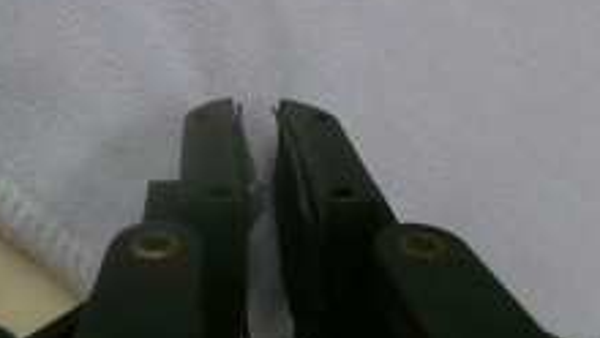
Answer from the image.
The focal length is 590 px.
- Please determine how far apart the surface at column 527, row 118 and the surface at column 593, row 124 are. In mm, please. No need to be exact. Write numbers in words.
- Twenty-two millimetres.
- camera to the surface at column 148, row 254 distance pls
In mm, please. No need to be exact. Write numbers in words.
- Sixty-six millimetres.
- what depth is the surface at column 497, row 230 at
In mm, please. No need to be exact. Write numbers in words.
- One hundred forty-three millimetres.
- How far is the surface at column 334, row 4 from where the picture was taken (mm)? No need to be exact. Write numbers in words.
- One hundred fifty-nine millimetres.
